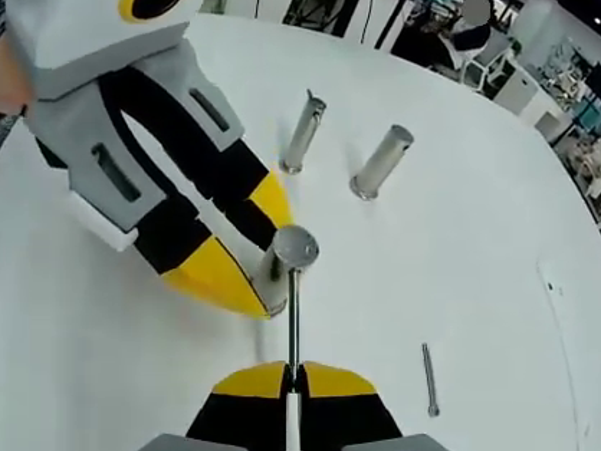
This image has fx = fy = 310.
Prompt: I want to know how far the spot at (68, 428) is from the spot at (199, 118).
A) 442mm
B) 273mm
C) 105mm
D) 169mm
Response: D) 169mm

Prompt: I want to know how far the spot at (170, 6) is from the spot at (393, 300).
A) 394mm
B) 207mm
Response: B) 207mm

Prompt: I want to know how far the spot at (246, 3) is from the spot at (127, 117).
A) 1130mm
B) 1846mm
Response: B) 1846mm

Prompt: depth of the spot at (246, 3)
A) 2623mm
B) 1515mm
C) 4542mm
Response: B) 1515mm

